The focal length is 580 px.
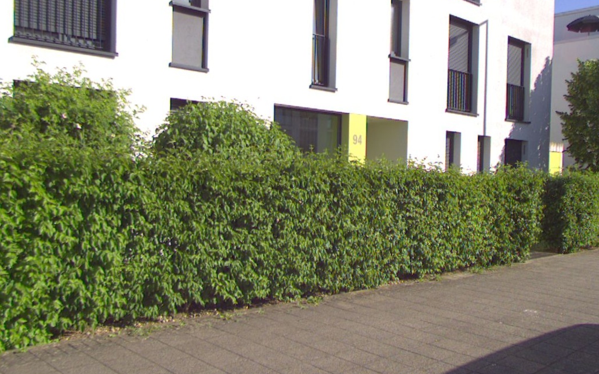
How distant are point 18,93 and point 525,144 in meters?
15.4

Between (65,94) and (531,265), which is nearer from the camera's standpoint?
(65,94)

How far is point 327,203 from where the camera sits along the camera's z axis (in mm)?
6450

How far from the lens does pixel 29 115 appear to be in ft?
17.8

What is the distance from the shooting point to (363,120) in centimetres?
1235

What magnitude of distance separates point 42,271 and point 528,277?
6366mm

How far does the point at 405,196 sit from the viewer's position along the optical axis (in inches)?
293

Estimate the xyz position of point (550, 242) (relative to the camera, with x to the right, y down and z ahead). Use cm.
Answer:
(494, 105, 1146)

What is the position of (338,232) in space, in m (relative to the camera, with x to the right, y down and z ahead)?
(0.45, 0.50, 6.60)

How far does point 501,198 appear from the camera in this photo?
9.12 metres

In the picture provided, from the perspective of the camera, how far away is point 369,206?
693cm

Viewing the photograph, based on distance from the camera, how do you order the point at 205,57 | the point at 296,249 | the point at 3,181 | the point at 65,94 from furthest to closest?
the point at 205,57
the point at 296,249
the point at 65,94
the point at 3,181

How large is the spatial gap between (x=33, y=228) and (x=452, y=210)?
18.5ft

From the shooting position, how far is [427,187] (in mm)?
7719

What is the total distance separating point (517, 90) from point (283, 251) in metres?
13.5

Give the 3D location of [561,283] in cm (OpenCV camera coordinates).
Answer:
(344, 122, 767)

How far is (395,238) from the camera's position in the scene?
7.43 m

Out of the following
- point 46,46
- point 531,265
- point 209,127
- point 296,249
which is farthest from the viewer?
point 531,265

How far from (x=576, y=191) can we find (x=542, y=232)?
1.00 metres

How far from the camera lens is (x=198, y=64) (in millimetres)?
9601

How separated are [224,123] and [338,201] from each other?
5.40 ft

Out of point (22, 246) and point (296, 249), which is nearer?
point (22, 246)

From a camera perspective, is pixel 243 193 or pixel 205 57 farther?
pixel 205 57
